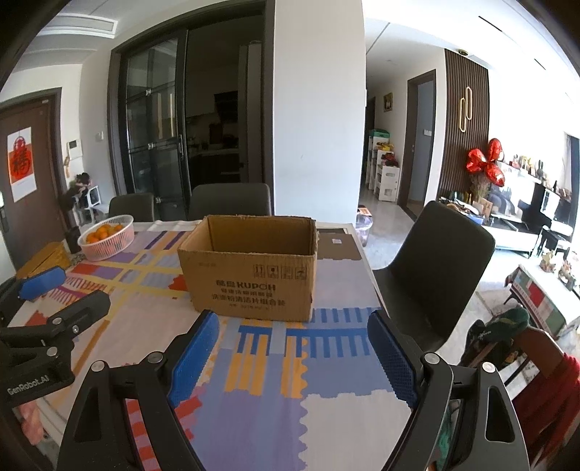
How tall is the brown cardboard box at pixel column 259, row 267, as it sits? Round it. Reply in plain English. In this pose, the height of the brown cardboard box at pixel column 259, row 267 is 0.15 m.
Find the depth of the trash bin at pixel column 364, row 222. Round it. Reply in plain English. The z-distance from the camera to the trash bin at pixel column 364, row 222 is 2.05 m.
